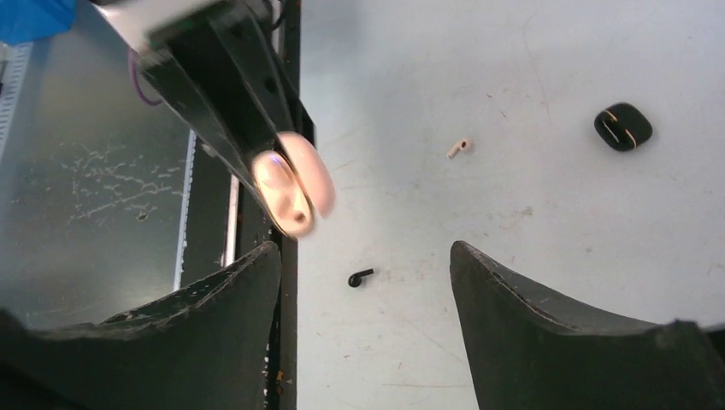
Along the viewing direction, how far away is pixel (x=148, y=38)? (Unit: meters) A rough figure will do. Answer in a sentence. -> Measured from the camera, pixel (x=148, y=38) is 0.20 meters away.
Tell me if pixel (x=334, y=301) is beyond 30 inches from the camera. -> No
